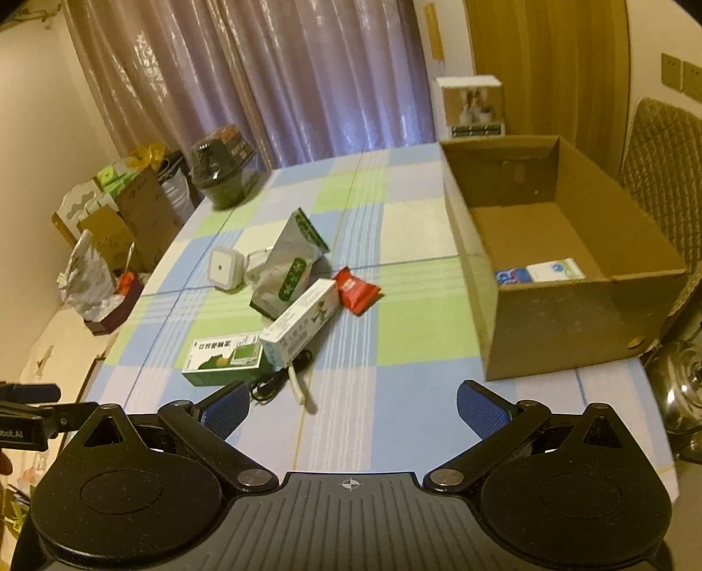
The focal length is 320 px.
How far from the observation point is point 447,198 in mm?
477

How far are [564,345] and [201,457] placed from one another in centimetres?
30.8

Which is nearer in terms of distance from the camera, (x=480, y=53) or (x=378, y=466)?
(x=378, y=466)

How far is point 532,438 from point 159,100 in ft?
6.636

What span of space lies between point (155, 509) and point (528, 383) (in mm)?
339

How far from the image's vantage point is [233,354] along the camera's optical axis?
14.83 inches

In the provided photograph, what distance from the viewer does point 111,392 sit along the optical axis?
415 mm

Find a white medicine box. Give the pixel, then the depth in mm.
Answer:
[555,269], 356 mm

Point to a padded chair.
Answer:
(663, 176)

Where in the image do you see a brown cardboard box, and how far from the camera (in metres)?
[584,316], 0.232 metres

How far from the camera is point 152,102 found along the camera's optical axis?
4.415ft

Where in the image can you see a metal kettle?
(682, 387)

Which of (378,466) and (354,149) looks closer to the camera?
(378,466)

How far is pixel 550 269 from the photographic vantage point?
14.11 inches

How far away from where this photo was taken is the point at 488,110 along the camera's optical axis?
1.785 ft

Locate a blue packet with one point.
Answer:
(509, 277)

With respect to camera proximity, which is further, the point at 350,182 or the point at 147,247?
the point at 147,247

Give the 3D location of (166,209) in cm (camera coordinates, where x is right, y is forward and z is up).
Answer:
(-90.8, 140.6, 47.1)

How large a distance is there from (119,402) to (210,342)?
0.198 meters

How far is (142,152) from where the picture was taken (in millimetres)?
1410

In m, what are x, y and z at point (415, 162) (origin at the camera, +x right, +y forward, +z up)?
(0.152, 0.694, 0.325)

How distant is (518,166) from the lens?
1.479 feet
